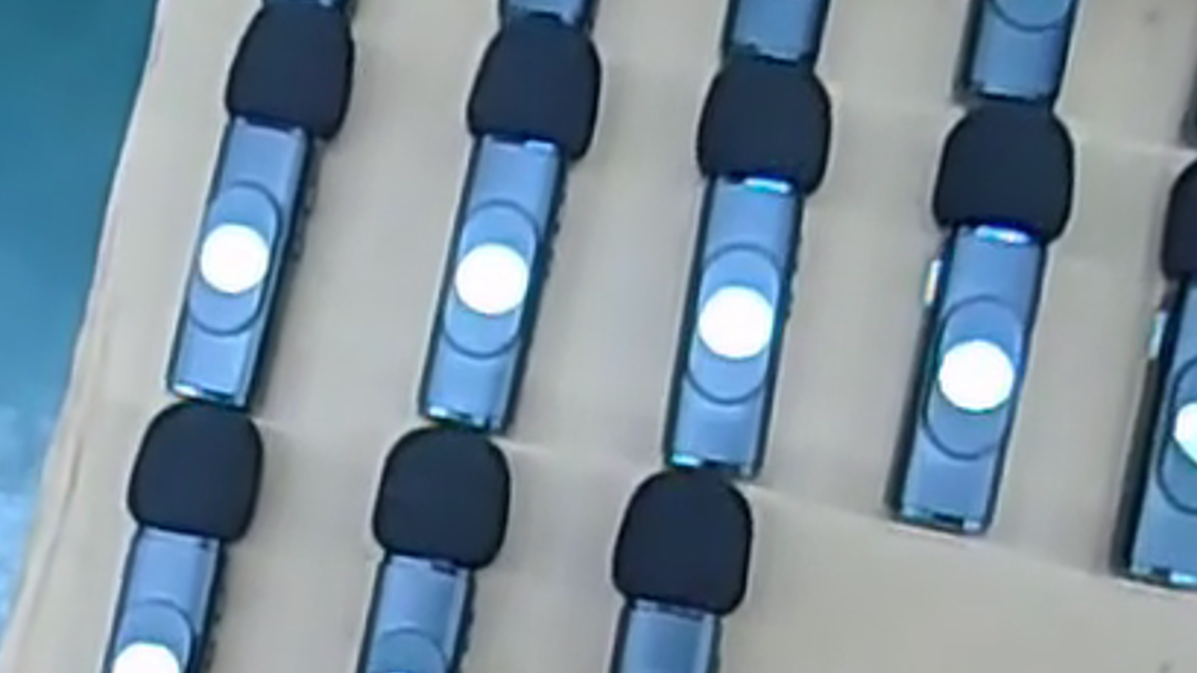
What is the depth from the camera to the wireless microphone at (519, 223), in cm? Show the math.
Edge pixels: (551, 16), (468, 427)
Actual span across the view ≈ 6.6 cm
Span in the image = √((551 - 468)² + (427 - 16)²) = 419 px
Focal length ≈ 1940 px
Depth = focal length × actual span / span in the image = 1940 × 6.6 / 419 = 30.6 cm
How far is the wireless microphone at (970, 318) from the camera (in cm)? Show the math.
Edge pixels: (1019, 103), (948, 531)
Actual span across the view ≈ 6.7 cm
Span in the image = √((1019 - 948)² + (531 - 103)²) = 434 px
Depth = focal length × actual span / span in the image = 1940 × 6.7 / 434 = 29.9 cm
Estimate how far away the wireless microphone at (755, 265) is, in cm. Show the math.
Edge pixels: (776, 60), (707, 469)
Actual span across the view ≈ 6.5 cm
Span in the image = √((776 - 707)² + (469 - 60)²) = 415 px
Depth = focal length × actual span / span in the image = 1940 × 6.5 / 415 = 30.4 cm
